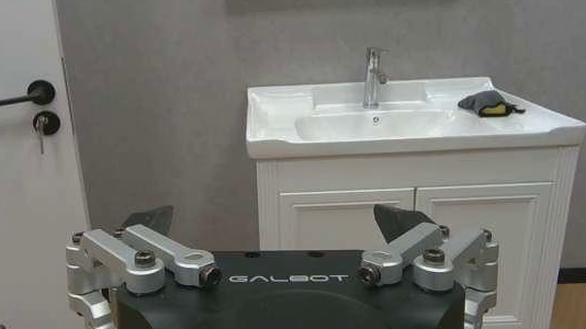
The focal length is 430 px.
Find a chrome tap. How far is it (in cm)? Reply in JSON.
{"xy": [375, 78], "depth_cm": 135.5}
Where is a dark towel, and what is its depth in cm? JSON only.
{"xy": [487, 103], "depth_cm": 123.1}
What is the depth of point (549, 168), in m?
1.030
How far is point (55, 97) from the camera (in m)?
0.892
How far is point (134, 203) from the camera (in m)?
1.569
